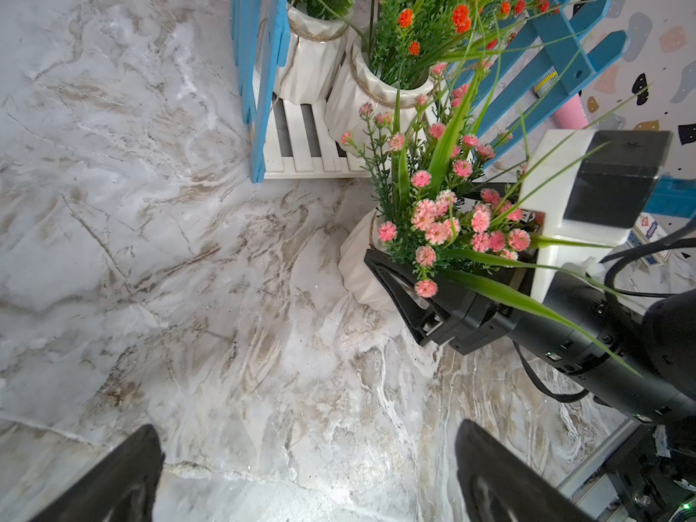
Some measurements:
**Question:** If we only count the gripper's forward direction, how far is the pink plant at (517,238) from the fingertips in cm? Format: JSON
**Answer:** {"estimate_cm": 8.3}

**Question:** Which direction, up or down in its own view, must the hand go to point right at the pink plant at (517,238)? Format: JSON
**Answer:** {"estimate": "up"}

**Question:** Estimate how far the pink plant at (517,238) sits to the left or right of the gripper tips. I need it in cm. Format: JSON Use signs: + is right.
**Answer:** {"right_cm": 11.0}

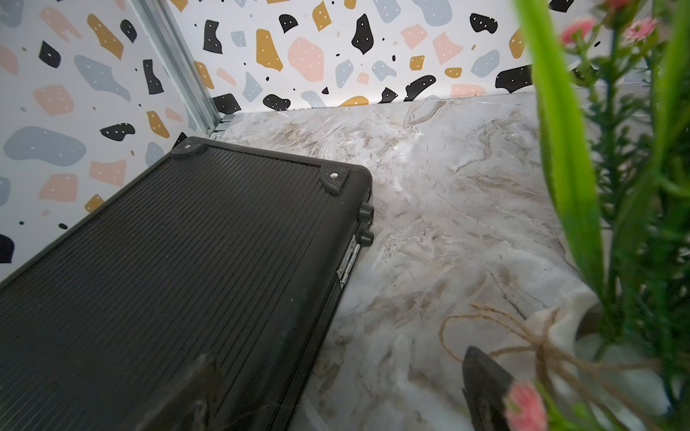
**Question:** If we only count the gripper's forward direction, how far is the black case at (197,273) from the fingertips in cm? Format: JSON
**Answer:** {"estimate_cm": 5.7}

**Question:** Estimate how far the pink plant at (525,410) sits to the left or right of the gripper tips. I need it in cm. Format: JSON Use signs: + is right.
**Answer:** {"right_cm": 4.9}

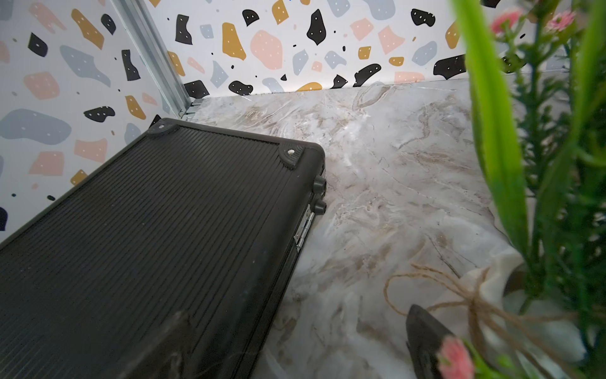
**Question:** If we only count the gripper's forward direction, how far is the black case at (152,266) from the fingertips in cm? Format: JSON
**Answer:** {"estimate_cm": 4.0}

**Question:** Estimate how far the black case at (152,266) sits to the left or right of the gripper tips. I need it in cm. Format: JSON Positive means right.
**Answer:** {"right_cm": -9.4}

